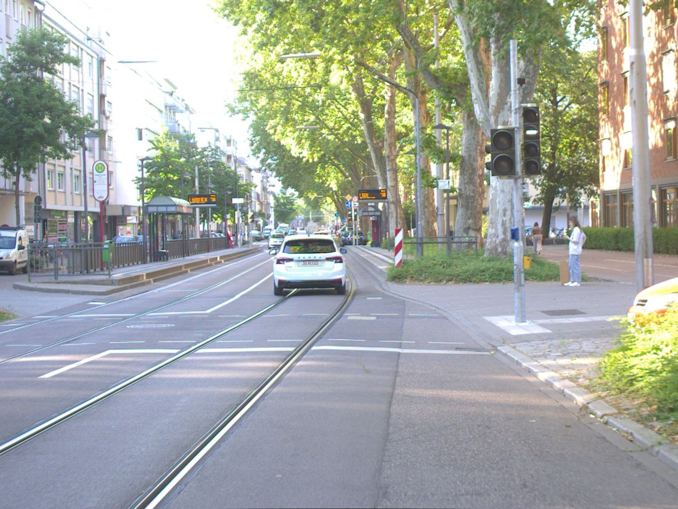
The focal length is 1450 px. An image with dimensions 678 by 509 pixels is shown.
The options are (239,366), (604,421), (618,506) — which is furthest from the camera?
(239,366)

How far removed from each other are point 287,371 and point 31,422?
4462mm

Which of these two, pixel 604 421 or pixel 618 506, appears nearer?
pixel 618 506

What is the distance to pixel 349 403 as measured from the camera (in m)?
12.8

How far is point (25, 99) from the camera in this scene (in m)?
61.7

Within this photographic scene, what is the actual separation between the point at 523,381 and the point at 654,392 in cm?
322

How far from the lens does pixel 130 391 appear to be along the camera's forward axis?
13969 mm

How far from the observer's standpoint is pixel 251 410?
12416mm

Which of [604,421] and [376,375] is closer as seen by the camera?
[604,421]

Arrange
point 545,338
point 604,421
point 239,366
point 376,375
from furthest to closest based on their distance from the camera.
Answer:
point 545,338 → point 239,366 → point 376,375 → point 604,421

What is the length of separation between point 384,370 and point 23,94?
48.7 metres

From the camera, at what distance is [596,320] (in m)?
23.0

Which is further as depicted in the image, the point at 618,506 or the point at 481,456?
the point at 481,456

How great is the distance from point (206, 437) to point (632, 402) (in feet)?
12.9

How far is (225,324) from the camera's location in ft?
77.2

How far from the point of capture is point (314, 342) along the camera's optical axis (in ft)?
64.4

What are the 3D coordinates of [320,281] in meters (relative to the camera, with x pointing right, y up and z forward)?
(-0.44, -0.62, 33.44)

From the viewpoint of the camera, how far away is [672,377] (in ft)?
35.3

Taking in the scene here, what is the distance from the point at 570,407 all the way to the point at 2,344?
9999 mm

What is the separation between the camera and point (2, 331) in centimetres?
2293

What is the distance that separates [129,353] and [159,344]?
56.1 inches

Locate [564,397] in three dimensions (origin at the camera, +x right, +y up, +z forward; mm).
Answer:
(2135, -1344, 13776)

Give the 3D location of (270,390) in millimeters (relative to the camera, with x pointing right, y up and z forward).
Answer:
(-665, -1296, 13989)
